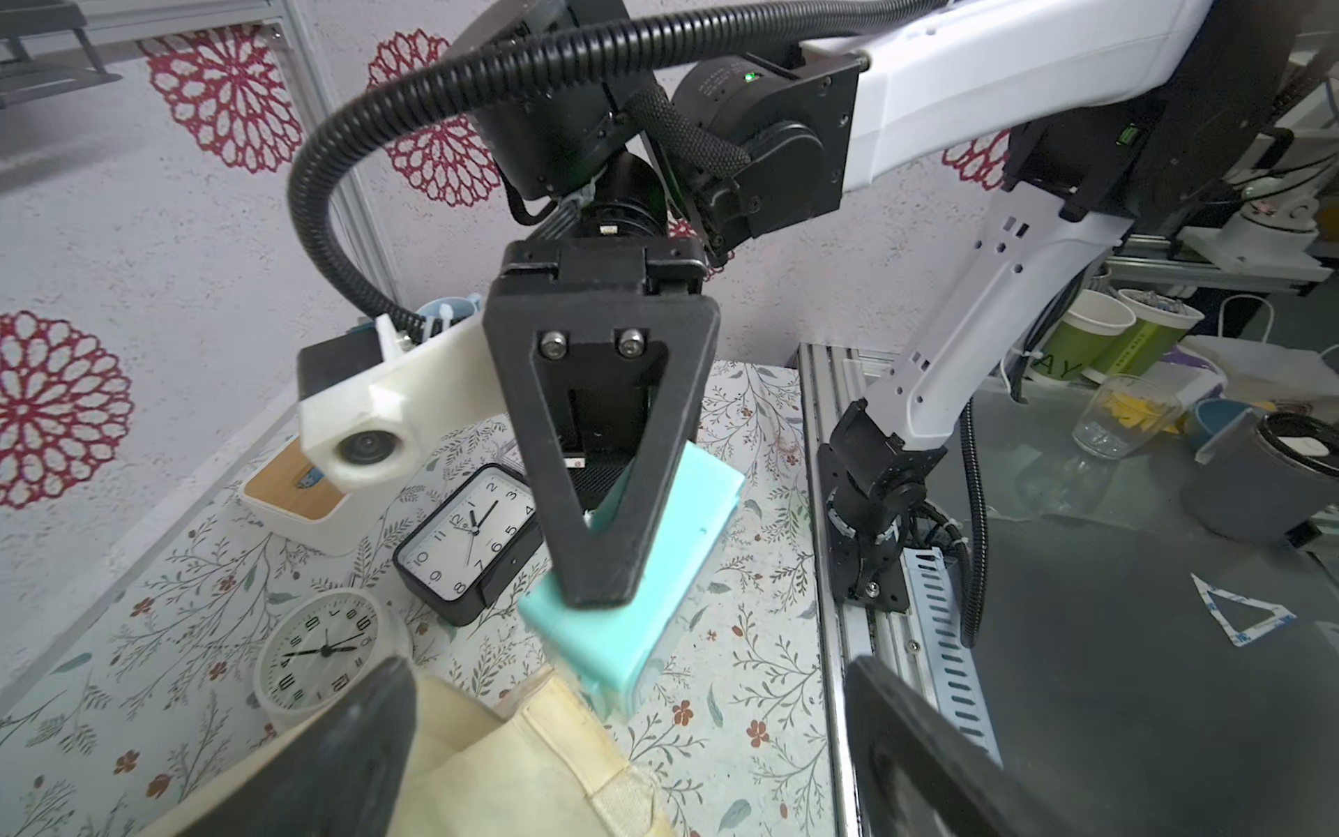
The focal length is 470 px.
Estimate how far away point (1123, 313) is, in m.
0.61
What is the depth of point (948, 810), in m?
0.07
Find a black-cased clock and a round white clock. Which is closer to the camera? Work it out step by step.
Black-cased clock: pixel (470, 544), depth ~ 48.5 cm
Round white clock: pixel (325, 651), depth ~ 40.7 cm
Depths: 40.7 < 48.5
Answer: round white clock
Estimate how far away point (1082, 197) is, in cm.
26.6
